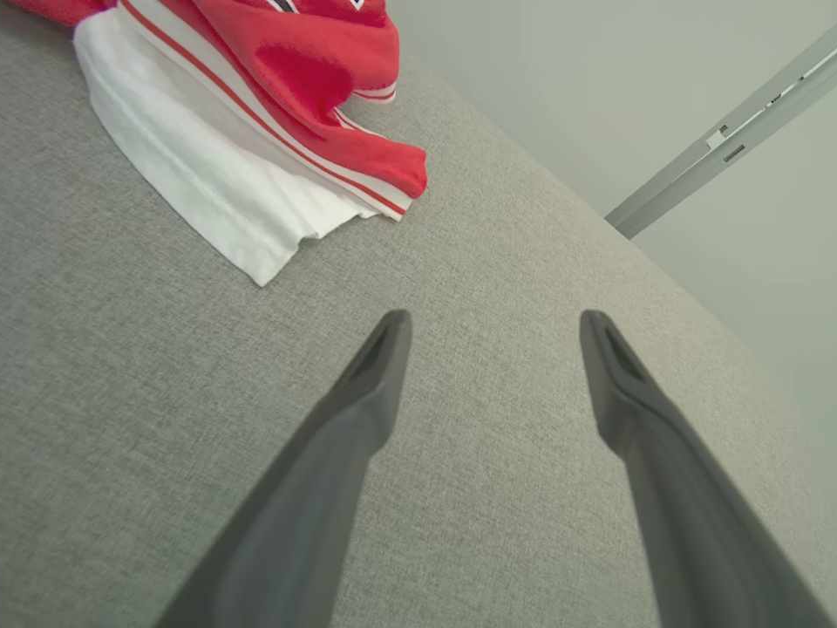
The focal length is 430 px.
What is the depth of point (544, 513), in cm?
21.7
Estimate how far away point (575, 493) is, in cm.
23.3
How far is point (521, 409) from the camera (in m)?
0.24
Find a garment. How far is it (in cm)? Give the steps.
Pixel: (249, 197)
Opposite edges: (79, 60), (303, 237)
Apparent span = sqrt((303 - 79)^2 + (237 - 60)^2) = 285 px
Actual span: about 12.3 cm
Distance from the camera = focal length * actual span / apparent span = 430 * 12.3 / 285 = 18.6 cm
